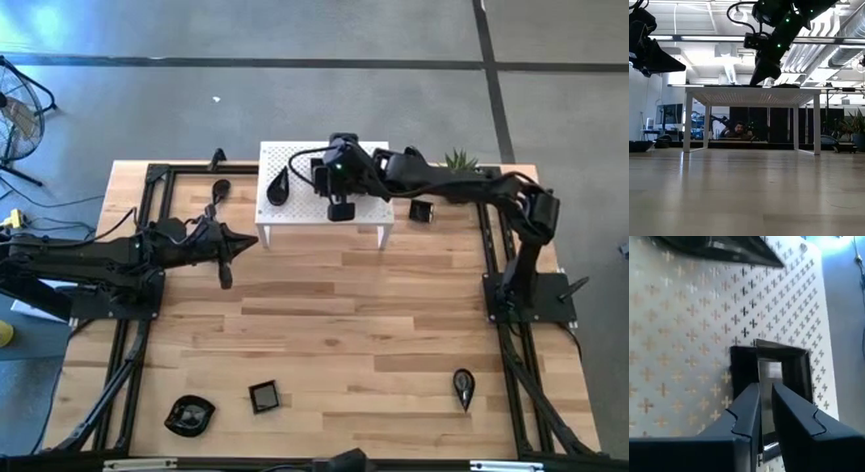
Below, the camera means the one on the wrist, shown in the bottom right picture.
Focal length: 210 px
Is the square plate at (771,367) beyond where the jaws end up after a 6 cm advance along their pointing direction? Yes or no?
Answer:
no
